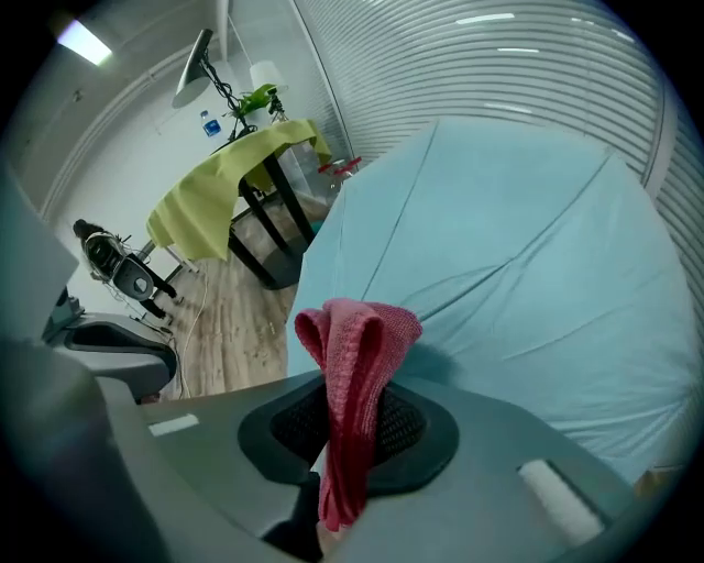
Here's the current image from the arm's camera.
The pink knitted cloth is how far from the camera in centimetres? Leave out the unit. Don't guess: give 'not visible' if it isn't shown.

7.1

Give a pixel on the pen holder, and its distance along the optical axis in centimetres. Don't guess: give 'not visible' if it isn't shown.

not visible

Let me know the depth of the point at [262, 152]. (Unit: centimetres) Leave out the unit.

43.2

